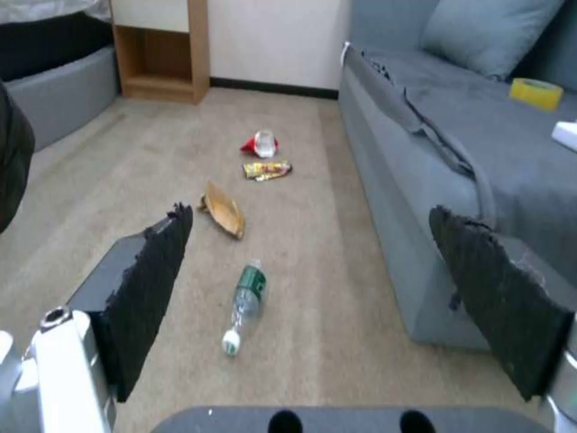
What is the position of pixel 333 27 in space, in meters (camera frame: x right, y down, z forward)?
(0.262, -0.850, 1.747)

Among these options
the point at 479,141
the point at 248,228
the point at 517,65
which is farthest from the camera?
the point at 517,65

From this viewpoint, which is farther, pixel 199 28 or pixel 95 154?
pixel 199 28

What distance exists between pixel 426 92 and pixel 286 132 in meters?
0.750

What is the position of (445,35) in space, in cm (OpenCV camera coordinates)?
(70.3, -61.1, 131.2)

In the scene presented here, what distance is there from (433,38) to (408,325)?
3.978 ft

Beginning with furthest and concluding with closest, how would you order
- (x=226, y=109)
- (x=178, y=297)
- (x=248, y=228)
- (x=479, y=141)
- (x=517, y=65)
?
(x=226, y=109) > (x=517, y=65) > (x=248, y=228) > (x=178, y=297) > (x=479, y=141)

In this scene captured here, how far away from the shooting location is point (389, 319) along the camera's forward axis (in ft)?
2.245

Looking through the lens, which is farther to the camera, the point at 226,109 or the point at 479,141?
the point at 226,109

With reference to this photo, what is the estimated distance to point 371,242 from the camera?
883 mm

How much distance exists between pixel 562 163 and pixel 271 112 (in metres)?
1.290

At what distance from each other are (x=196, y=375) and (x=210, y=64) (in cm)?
162.6

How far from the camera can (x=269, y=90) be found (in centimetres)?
189.6

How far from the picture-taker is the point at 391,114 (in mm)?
774

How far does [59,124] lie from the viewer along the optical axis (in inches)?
45.30

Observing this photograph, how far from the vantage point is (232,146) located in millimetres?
1269

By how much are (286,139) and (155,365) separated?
988mm

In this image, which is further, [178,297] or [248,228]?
[248,228]

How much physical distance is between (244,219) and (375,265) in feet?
1.290

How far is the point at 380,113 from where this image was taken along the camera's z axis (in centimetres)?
85.8

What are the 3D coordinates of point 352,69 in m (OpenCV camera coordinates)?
(0.274, -0.481, 1.272)

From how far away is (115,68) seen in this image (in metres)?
1.520

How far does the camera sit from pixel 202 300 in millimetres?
667
